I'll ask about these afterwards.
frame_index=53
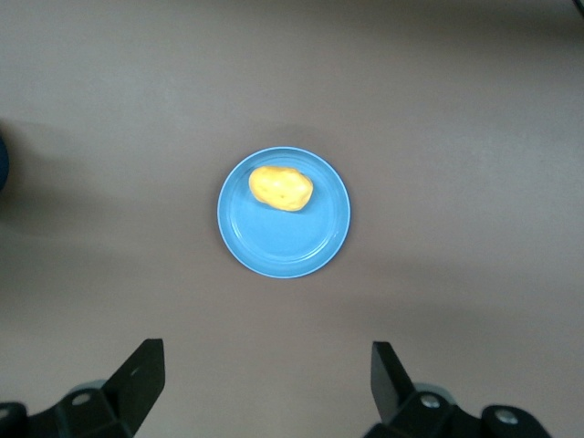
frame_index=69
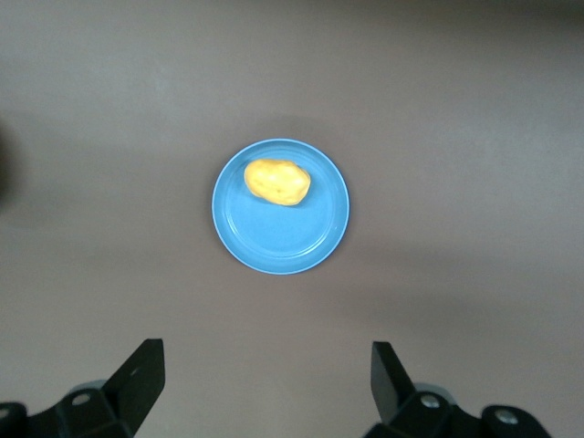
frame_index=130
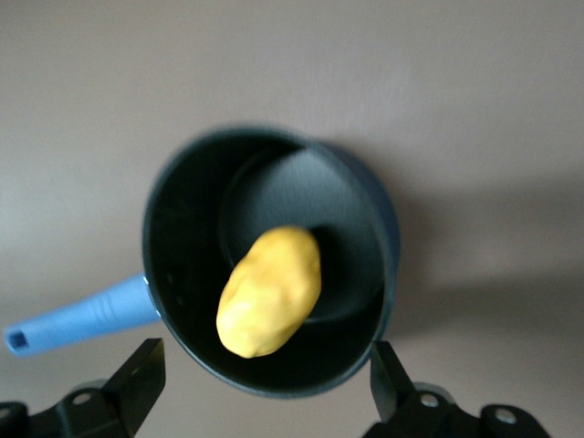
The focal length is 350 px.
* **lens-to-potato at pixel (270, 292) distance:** 8 inches.
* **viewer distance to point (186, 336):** 10 inches.
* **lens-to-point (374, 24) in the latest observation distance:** 10 inches.
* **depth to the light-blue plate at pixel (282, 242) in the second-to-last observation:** 21 inches.
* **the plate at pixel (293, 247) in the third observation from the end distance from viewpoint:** 21 inches.
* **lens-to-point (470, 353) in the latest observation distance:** 10 inches.
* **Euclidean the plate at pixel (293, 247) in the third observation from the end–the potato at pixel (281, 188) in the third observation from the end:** 4 inches.
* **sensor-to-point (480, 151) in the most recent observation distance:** 9 inches.
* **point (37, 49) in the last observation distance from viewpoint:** 15 inches.
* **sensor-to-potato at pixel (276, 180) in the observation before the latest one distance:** 19 inches.
